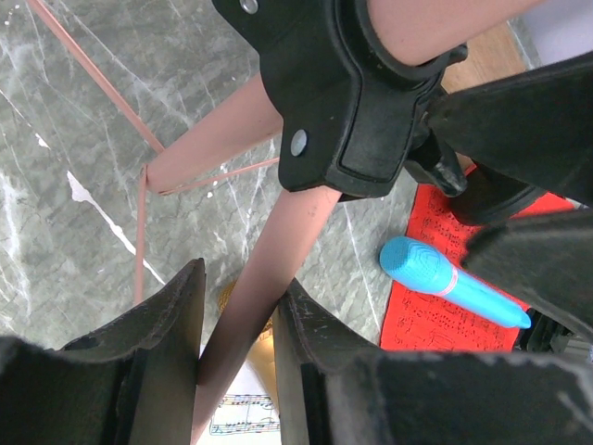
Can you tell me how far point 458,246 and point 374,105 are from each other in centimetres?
41.7

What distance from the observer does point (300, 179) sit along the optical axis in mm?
84

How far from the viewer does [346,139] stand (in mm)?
76

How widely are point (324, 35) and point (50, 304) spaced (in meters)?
0.240

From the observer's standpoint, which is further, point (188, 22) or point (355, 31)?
point (188, 22)

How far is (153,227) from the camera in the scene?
274 mm

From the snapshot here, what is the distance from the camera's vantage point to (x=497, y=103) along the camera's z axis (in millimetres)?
121

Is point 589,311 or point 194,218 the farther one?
point 194,218

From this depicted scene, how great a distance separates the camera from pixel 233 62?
0.319m

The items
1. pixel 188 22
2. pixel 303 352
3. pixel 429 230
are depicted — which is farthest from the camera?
pixel 429 230

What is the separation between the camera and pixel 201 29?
0.306m

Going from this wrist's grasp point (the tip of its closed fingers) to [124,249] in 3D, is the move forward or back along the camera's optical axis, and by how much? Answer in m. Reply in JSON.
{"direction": "forward", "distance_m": 0.114}

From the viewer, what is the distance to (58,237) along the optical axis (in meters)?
0.239

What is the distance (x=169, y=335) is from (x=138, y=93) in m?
0.242

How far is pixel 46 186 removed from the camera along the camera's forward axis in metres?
0.237

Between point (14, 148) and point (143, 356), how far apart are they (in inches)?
9.12

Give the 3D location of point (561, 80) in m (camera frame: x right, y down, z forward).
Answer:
(0.072, -0.039, 0.116)

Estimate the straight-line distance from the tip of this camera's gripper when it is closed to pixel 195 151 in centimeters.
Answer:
5.0

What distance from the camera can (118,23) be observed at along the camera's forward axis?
0.885 ft

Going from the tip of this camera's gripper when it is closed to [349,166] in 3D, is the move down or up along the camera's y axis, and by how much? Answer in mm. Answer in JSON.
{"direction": "up", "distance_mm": 29}

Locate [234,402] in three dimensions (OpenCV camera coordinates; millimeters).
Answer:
(-46, 134, 293)

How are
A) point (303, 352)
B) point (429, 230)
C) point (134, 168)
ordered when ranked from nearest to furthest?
point (303, 352) < point (134, 168) < point (429, 230)

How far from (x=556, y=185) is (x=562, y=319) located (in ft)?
0.214

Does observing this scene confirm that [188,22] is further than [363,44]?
Yes

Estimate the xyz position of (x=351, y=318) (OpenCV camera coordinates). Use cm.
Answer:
(4.9, 8.7, 36.8)

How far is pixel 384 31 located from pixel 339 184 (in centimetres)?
2.8

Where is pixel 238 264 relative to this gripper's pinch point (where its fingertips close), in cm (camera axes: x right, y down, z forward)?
(-2.5, 1.4, 16.0)
